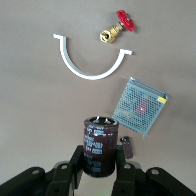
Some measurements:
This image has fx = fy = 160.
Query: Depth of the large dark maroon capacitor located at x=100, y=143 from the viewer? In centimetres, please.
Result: 12.6 centimetres
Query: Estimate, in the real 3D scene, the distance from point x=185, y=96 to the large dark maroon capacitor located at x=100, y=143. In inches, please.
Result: 13.3 inches
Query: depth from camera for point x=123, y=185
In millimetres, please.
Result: 88 millimetres
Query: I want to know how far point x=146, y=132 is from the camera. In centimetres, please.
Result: 40.1 centimetres
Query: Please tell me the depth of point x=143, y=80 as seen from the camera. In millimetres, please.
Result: 398 millimetres
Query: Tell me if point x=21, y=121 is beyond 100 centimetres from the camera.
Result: nope
